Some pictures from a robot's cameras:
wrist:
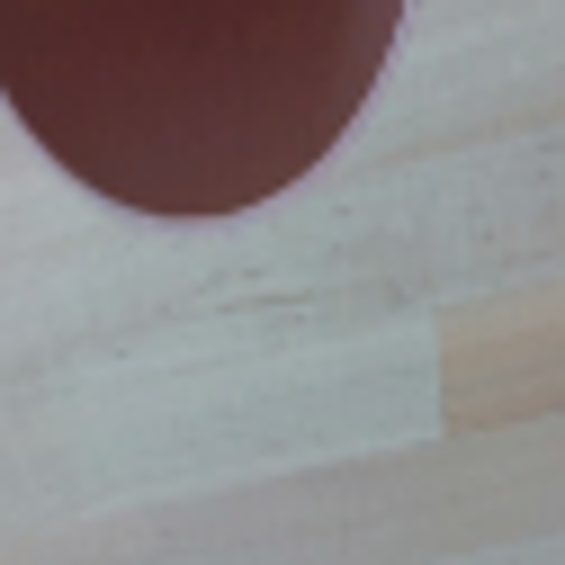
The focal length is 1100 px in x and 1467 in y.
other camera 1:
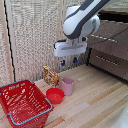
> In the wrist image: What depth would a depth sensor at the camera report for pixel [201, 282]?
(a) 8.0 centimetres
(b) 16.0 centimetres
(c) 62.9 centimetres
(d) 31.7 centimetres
(d)
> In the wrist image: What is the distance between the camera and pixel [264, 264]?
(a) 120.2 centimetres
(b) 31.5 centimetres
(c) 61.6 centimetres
(b)
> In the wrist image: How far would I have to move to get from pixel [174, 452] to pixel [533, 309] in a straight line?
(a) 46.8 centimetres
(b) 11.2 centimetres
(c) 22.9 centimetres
(b)
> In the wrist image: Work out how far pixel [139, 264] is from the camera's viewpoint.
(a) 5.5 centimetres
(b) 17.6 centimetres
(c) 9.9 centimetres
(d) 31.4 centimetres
(d)
